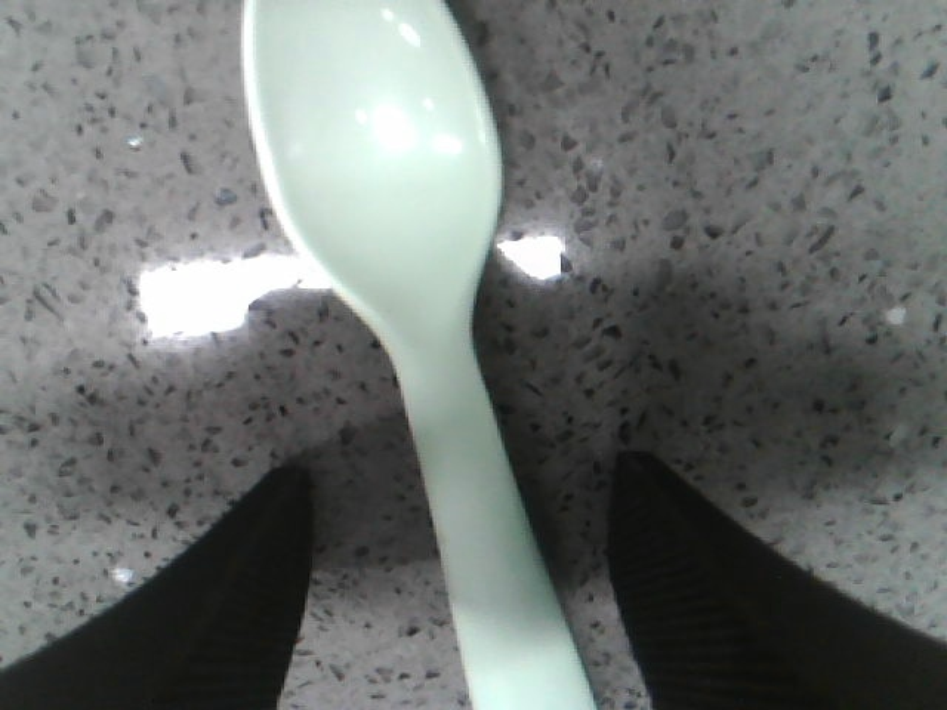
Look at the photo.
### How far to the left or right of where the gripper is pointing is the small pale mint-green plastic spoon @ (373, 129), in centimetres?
1.2 centimetres left

